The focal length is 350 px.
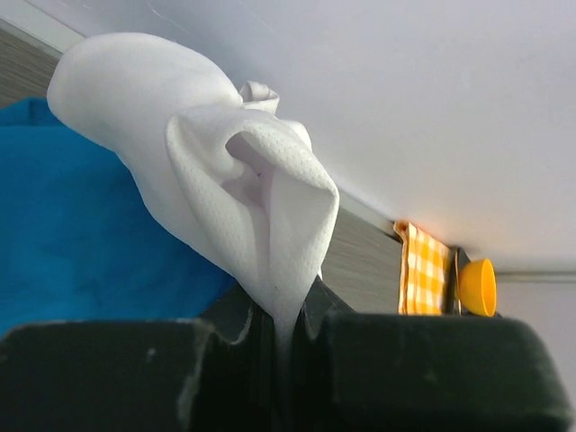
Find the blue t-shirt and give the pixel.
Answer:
[81,243]

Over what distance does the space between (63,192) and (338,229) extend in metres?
0.312

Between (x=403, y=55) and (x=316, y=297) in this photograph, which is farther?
(x=403, y=55)

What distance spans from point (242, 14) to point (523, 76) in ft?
0.641

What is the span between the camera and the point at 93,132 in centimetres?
14.6

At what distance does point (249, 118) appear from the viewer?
9.8 cm

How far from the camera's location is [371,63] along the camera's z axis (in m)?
0.247

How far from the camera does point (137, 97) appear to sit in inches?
5.38

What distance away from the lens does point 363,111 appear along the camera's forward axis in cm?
30.5

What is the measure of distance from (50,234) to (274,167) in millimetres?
176

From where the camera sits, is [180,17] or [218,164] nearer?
[218,164]

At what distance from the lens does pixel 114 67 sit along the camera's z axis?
0.456ft

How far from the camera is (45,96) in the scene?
22.5 centimetres

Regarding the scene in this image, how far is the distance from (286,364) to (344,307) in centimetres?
2.0

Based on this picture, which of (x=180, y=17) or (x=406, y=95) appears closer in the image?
(x=180, y=17)

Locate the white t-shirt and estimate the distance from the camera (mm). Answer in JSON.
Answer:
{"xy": [226, 180], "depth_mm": 102}

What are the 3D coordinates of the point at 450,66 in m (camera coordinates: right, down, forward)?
(0.111, -0.105, 0.241)

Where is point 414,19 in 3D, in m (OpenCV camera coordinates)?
(0.075, -0.118, 0.208)

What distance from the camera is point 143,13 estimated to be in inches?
8.91
